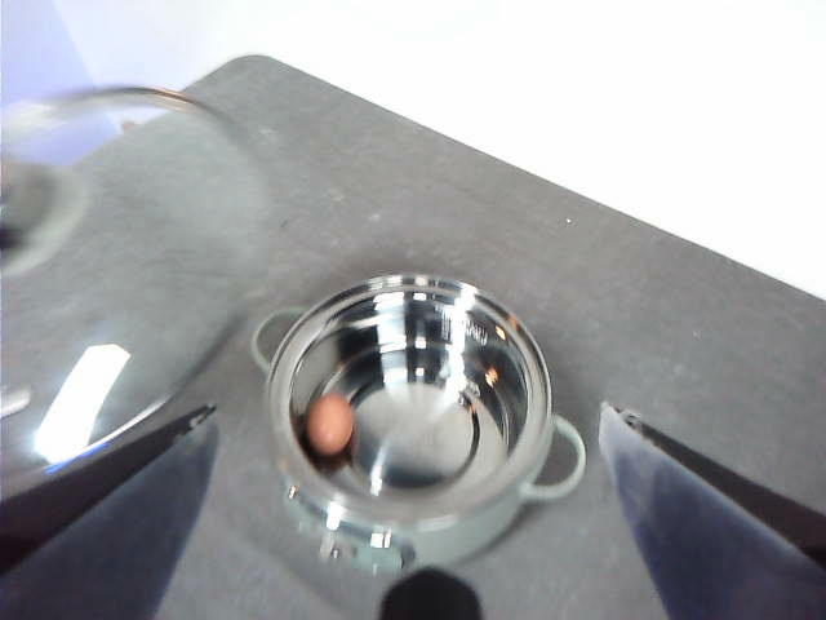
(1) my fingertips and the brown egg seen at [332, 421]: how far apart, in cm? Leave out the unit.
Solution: 39.0
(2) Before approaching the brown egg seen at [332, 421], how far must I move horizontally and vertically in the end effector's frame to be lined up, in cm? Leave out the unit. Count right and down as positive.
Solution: -7.9, 20.4
